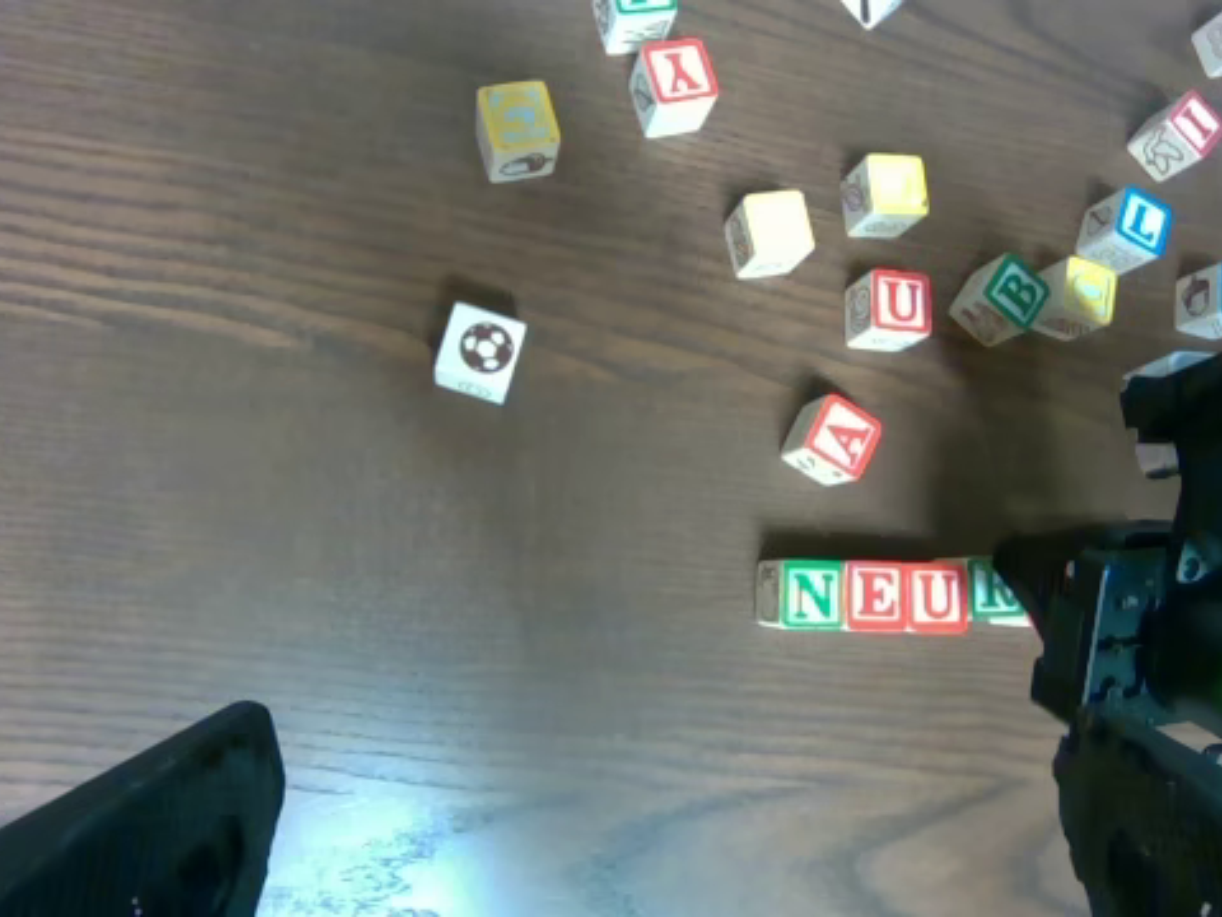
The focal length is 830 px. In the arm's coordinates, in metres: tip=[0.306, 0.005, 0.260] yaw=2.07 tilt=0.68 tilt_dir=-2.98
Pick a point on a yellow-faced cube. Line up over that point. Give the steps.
Yellow-faced cube: at (518, 128)
Spot straight below the gripper: (496, 648)
Gap right in the image ≈ -0.004 m
Gap up in the image ≈ 0.221 m
Image right, in the arm's axes = (cos(yaw), sin(yaw)) = (cos(2.07), sin(2.07)) = (-0.479, 0.878)
Image up, in the arm's axes = (-sin(yaw), cos(yaw)) = (-0.878, -0.479)
Move = gap right × image right + gap up × image up = -0.004 × (-0.479, 0.878) + 0.221 × (-0.878, -0.479) = (-0.192, -0.109) m
Target = tip + move = (0.306, 0.005) + (-0.192, -0.109) = (0.114, -0.104) m
Distance to move = √((-0.192)² + (-0.109)²) = 0.221 m
Lined up before moving (within 0.02 m)? 0.221 ≥ 0.02, so no
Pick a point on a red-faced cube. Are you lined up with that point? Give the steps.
Red-faced cube: at (892, 294)
Spot straight below the gripper: (496, 648)
Gap right in the image ≈ 0.173 m
Gap up in the image ≈ 0.164 m
Image right, in the arm's axes = (cos(yaw), sin(yaw)) = (cos(2.07), sin(2.07)) = (-0.479, 0.878)
Image up, in the arm's axes = (-sin(yaw), cos(yaw)) = (-0.878, -0.479)
Move = gap right × image right + gap up × image up = 0.173 × (-0.479, 0.878) + 0.164 × (-0.878, -0.479) = (-0.227, 0.073) m
Target = tip + move = (0.306, 0.005) + (-0.227, 0.073) = (0.079, 0.078) m
Distance to move = √((-0.227)² + 0.073²) = 0.238 m
Lined up (within 0.02 m)? 0.238 ≥ 0.02, so no
